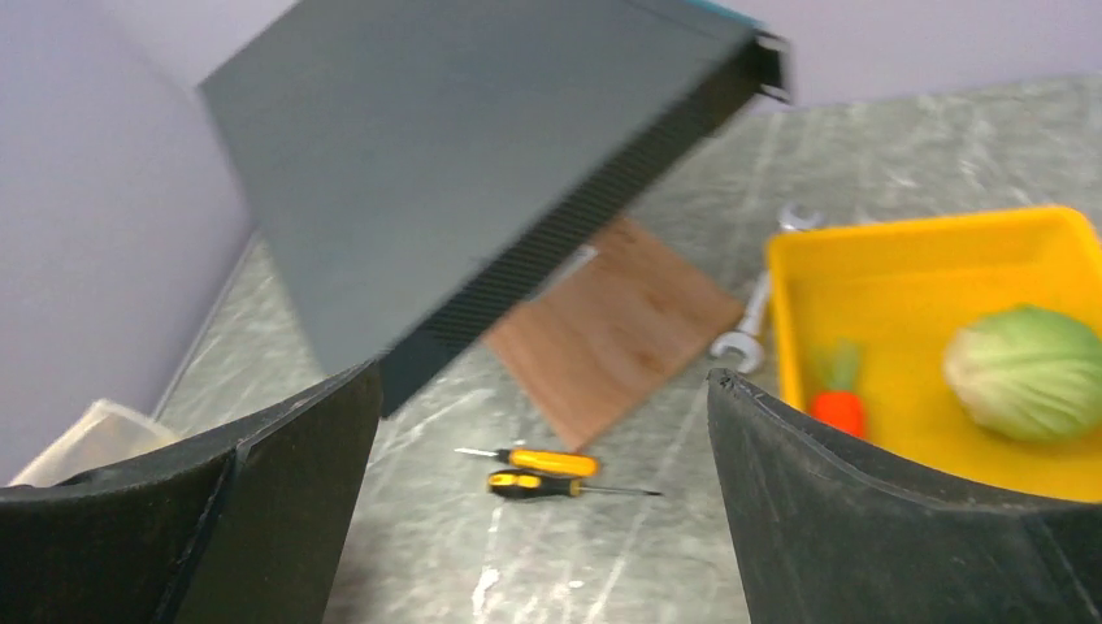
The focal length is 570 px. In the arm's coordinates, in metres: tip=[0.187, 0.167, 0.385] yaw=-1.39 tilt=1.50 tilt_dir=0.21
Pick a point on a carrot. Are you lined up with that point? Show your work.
Carrot: pixel (836, 406)
Where the gripper would land if lowered vertically: (708, 601)
Offset right in the picture ~ 0.124 m
Offset up in the picture ~ 0.130 m
Picture right, in the arm's axes = (cos(yaw), sin(yaw)) = (cos(-1.39), sin(-1.39)) = (0.180, -0.984)
Picture up, in the arm's axes = (-sin(yaw), cos(yaw)) = (0.984, 0.180)
Move = offset right * picture right + offset up * picture up = 0.124 * (0.180, -0.984) + 0.130 * (0.984, 0.180) = (0.150, -0.099) m
Target = tip + move = (0.187, 0.167) + (0.150, -0.099) = (0.337, 0.068) m
Distance to move = sqrt(0.150**2 + (-0.099)**2) = 0.180 m
Lined up (within 0.02 m)? 0.180 >= 0.02, so no
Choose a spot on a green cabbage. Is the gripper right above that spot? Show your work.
Green cabbage: pixel (1023, 356)
Where the gripper would land if lowered vertically: (708, 601)
Offset right in the picture ~ 0.245 m
Offset up in the picture ~ 0.131 m
Picture right, in the arm's axes = (cos(yaw), sin(yaw)) = (cos(-1.39), sin(-1.39)) = (0.180, -0.984)
Picture up, in the arm's axes = (-sin(yaw), cos(yaw)) = (0.984, 0.180)
Move = offset right * picture right + offset up * picture up = 0.245 * (0.180, -0.984) + 0.131 * (0.984, 0.180) = (0.173, -0.217) m
Target = tip + move = (0.187, 0.167) + (0.173, -0.217) = (0.360, -0.050) m
Distance to move = sqrt(0.173**2 + (-0.217)**2) = 0.278 m
Lined up (within 0.02 m)? 0.278 >= 0.02, so no
